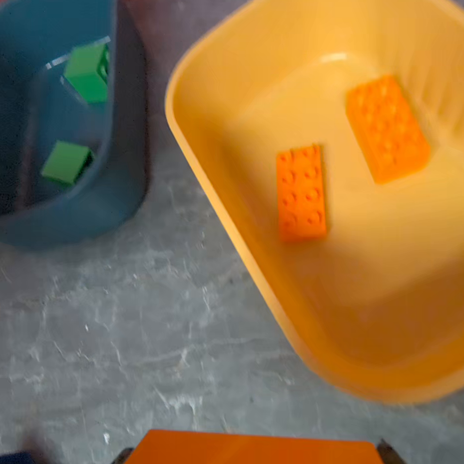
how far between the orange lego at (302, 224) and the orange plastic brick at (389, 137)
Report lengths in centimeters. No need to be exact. They're about 7 cm apart.
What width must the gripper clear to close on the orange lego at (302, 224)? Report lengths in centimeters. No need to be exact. 3 cm
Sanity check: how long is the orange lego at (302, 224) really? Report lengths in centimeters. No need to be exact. Maybe 6 cm.
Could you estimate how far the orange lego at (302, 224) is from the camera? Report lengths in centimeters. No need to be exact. Somewhere near 22 cm.
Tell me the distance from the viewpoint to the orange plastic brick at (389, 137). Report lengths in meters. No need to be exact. Looks like 0.22 m.
